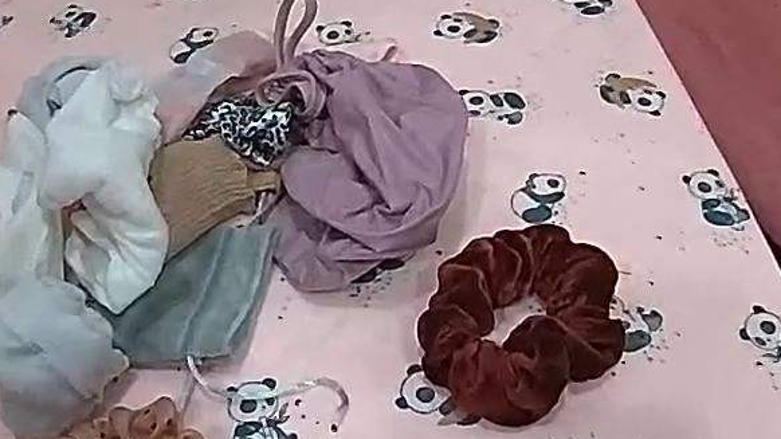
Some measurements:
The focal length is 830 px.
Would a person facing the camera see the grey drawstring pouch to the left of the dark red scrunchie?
no
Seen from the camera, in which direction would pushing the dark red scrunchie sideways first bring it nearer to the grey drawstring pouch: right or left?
left
